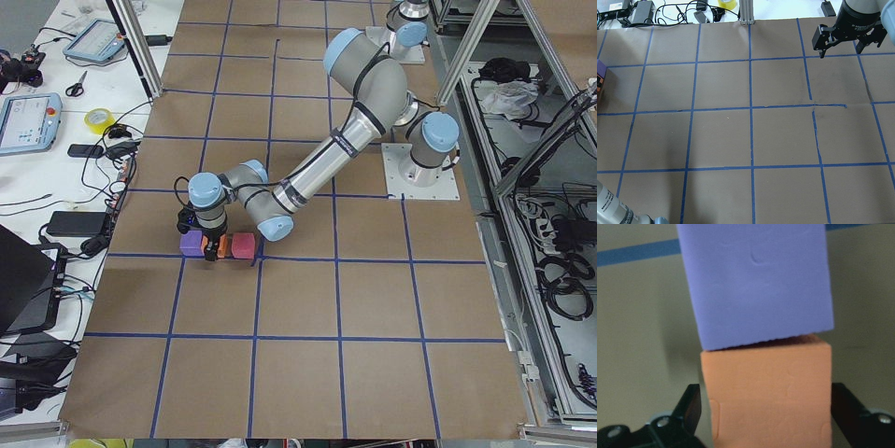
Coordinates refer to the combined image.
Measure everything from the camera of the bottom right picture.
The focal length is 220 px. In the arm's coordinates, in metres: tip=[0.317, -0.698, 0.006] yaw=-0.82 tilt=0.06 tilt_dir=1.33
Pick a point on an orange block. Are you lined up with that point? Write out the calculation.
Orange block: pixel (770, 396)
Going straight down, the gripper lands at: (765, 388)
Offset right in the picture ≈ 0.002 m
Offset up in the picture ≈ 0.018 m, ignoring height (the point only appears below the landing spot because of the viewpoint)
Picture right, in the arm's axes = (cos(yaw), sin(yaw)) = (cos(-0.82), sin(-0.82)) = (0.682, -0.731)
Picture up, in the arm's axes = (-sin(yaw), cos(yaw)) = (0.731, 0.682)
Move = offset right * picture right + offset up * picture up = 0.002 * (0.682, -0.731) + 0.018 * (0.731, 0.682) = (0.015, 0.011) m
Target = tip + move = (0.317, -0.698) + (0.015, 0.011) = (0.332, -0.687) m
Distance to move = sqrt(0.015^2 + 0.011^2) = 0.019 m
Lined up (within 0.02 m)? 0.019 < 0.02, so yes
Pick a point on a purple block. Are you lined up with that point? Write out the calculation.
Purple block: pixel (757, 280)
Going straight down, the gripper lands at: (765, 388)
Offset right in the picture ≈ -0.004 m
Offset up in the picture ≈ 0.071 m
Picture right, in the arm's axes = (cos(yaw), sin(yaw)) = (cos(-0.82), sin(-0.82)) = (0.682, -0.731)
Picture up, in the arm's axes = (-sin(yaw), cos(yaw)) = (0.731, 0.682)
Move = offset right * picture right + offset up * picture up = -0.004 * (0.682, -0.731) + 0.071 * (0.731, 0.682) = (0.049, 0.051) m
Target = tip + move = (0.317, -0.698) + (0.049, 0.051) = (0.366, -0.647) m
Distance to move = sqrt(0.049^2 + 0.051^2) = 0.071 m
Lined up (within 0.02 m)? 0.071 >= 0.02, so no
